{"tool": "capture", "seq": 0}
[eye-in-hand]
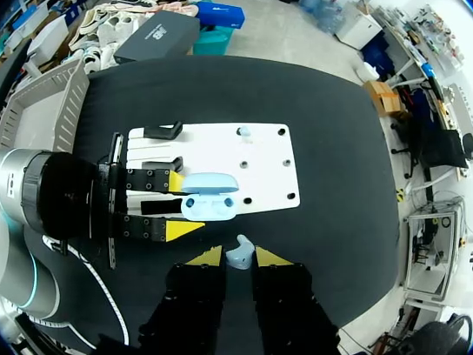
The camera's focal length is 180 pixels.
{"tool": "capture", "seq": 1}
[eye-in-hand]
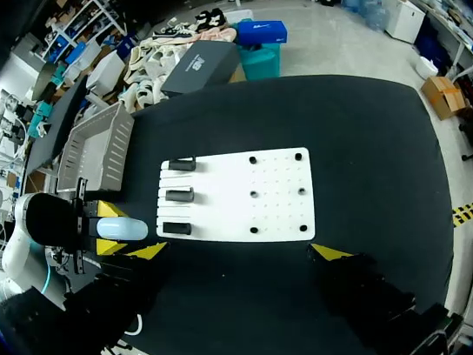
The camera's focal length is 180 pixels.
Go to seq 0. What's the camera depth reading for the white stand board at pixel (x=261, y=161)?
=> 317 millimetres from the camera.
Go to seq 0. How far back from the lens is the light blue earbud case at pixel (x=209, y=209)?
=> 153 millimetres.
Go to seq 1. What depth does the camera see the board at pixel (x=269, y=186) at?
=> 307 millimetres.
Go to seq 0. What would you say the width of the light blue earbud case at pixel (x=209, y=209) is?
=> The light blue earbud case at pixel (x=209, y=209): about 40 millimetres.
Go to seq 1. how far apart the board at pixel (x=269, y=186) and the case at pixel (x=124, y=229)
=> Best guess: 231 millimetres.
